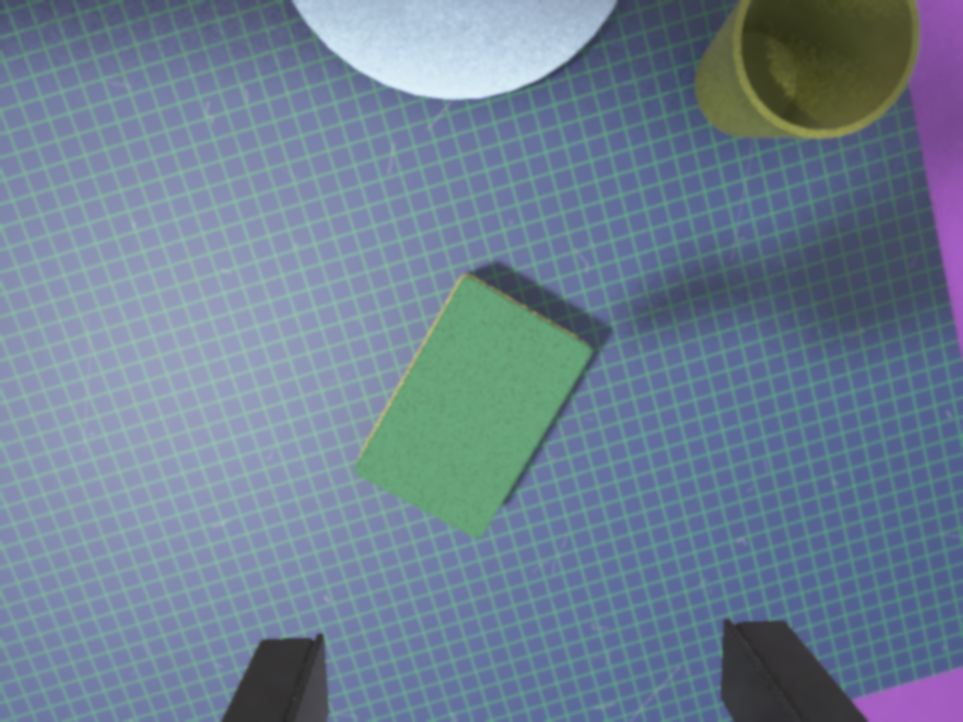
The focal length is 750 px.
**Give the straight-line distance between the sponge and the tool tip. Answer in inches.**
Around 8.4 inches

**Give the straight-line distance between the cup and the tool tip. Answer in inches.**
Around 12.8 inches

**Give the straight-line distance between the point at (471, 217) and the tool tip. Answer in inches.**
Around 10.4 inches

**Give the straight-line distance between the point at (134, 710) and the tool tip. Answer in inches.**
Around 14.0 inches

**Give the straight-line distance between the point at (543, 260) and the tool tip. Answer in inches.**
Around 10.3 inches

